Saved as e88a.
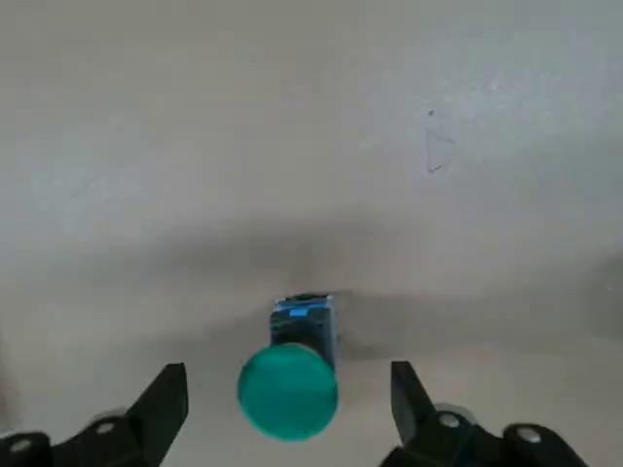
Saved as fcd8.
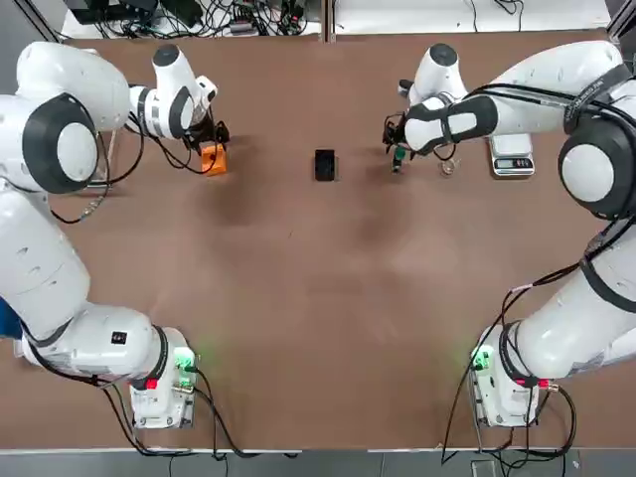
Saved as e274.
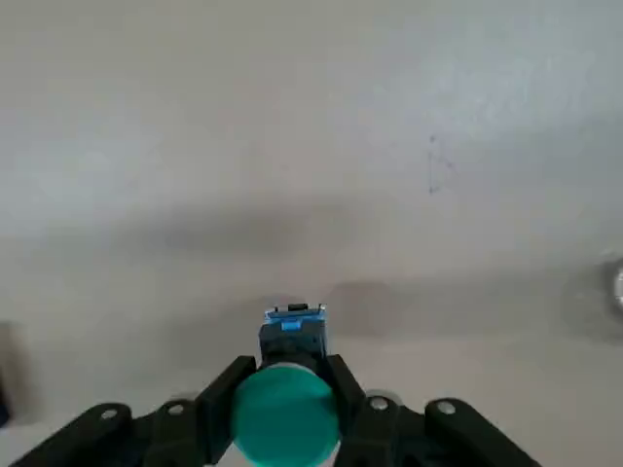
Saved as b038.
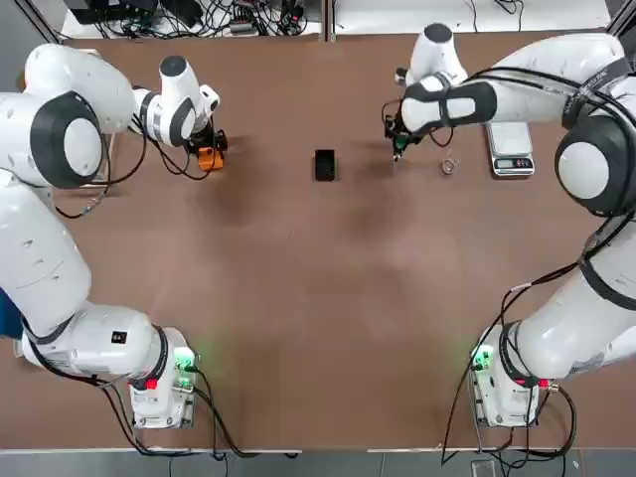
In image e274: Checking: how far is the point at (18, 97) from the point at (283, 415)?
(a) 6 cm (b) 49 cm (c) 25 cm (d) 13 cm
c
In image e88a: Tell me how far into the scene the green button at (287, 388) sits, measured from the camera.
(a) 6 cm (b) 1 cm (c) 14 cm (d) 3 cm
c
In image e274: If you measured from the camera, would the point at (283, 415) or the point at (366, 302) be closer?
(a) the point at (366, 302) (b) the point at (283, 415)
b
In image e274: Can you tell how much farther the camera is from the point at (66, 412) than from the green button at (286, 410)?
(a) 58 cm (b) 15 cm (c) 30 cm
b
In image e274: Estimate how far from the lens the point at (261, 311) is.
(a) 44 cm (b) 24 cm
b
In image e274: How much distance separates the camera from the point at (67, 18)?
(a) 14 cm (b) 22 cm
b
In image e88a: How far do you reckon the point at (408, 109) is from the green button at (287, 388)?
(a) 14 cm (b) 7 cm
a
